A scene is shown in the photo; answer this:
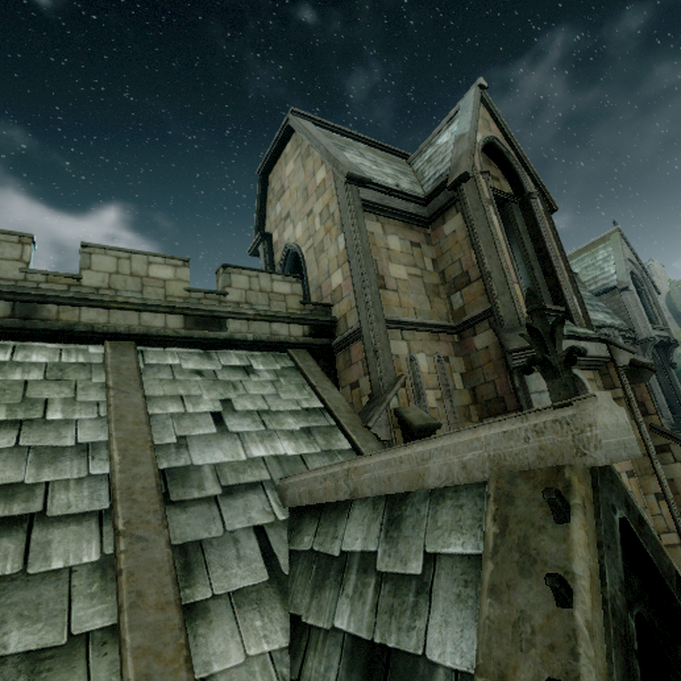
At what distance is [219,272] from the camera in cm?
1097

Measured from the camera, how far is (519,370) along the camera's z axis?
9534 mm

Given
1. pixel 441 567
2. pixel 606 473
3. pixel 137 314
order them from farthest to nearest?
pixel 137 314 → pixel 441 567 → pixel 606 473

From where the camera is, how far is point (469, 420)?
1083 cm

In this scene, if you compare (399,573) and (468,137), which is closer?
(399,573)

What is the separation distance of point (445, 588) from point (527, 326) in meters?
2.12

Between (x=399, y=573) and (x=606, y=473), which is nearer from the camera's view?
(x=606, y=473)

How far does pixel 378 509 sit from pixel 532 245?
11464 mm

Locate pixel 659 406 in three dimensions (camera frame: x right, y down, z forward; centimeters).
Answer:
(2163, 443, 2796)

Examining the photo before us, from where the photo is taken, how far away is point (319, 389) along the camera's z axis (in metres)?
9.65

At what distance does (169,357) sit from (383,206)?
274 inches

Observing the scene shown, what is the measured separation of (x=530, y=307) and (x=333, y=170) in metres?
9.78

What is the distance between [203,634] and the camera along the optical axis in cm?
457

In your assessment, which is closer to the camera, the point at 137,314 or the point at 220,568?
the point at 220,568

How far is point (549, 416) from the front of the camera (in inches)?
118

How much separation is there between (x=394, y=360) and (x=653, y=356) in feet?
100

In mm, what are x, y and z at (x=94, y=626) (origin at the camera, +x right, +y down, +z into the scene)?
(-2473, 2873, 4361)

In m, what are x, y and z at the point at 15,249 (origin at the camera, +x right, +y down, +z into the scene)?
(-6.41, -1.81, 8.50)

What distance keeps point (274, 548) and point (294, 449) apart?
210 cm

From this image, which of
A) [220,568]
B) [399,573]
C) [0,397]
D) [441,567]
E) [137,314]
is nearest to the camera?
[441,567]

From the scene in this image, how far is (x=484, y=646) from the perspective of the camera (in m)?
2.68

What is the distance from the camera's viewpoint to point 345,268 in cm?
1165

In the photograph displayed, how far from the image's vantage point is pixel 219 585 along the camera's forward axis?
5.09 m
